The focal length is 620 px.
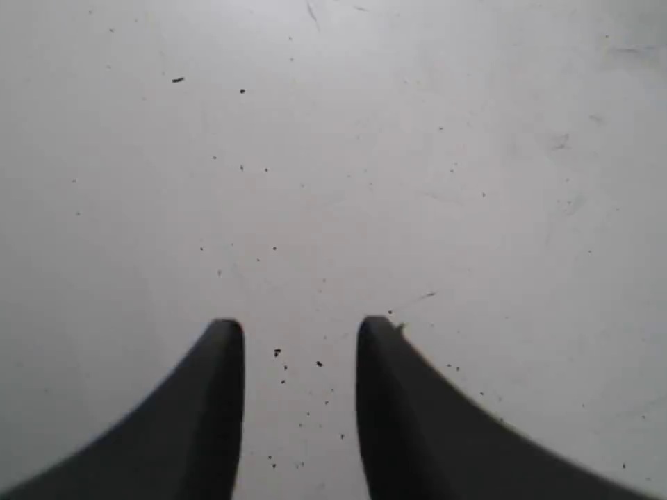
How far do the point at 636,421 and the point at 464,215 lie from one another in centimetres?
10.1

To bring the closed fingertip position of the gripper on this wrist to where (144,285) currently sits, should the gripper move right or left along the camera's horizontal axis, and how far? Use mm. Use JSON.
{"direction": "left", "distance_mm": 59}

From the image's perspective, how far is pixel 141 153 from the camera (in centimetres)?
21.2

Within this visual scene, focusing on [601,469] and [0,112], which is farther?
[601,469]

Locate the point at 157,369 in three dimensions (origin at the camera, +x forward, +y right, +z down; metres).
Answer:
(0.215, -0.061, 0.041)

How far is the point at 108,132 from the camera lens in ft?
0.688

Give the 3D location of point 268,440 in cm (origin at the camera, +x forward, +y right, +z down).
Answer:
(22.2, -2.3, 6.6)

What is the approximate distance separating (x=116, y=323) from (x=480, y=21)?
171 mm

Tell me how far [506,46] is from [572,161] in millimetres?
50

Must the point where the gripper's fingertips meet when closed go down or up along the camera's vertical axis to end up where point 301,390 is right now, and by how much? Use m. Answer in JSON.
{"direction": "down", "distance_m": 0.027}

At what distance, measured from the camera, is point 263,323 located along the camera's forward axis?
22.1 centimetres

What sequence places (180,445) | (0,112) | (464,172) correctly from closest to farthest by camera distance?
(180,445), (0,112), (464,172)

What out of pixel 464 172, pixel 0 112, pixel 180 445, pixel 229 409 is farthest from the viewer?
pixel 464 172

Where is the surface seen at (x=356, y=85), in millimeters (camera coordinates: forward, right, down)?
(226, 8, -60)

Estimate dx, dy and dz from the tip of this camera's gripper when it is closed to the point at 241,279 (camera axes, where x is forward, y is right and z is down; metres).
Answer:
(0.097, -0.026, -0.012)

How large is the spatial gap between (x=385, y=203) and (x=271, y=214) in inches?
1.65

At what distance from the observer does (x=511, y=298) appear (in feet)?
0.780

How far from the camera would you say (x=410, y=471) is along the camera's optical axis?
82 millimetres

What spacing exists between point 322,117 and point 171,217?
0.065m

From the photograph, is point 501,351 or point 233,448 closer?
point 233,448

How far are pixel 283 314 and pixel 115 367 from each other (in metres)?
0.060

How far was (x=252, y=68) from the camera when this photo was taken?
0.219m

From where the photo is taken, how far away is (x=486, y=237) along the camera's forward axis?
0.236 m

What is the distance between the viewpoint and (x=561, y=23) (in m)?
0.239

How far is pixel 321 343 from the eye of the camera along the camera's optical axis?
0.739 ft

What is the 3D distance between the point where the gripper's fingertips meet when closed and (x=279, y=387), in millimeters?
104

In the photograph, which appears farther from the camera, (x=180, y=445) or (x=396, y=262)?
(x=396, y=262)
